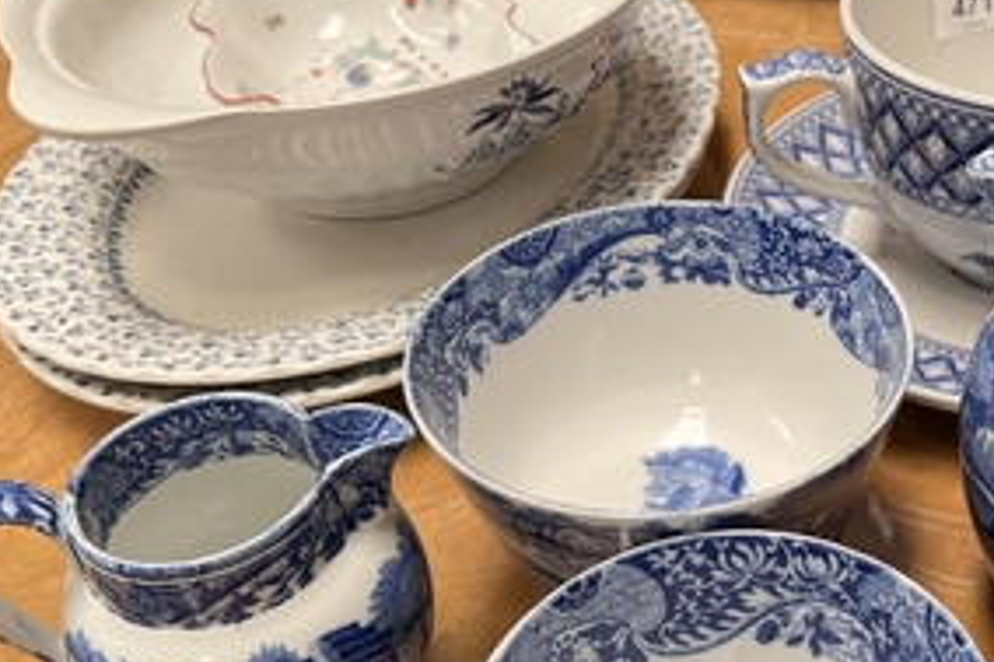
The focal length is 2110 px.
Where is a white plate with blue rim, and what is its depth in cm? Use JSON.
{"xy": [302, 271], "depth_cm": 75.2}
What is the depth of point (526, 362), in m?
0.70
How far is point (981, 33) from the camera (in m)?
0.78
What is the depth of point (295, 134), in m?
0.68
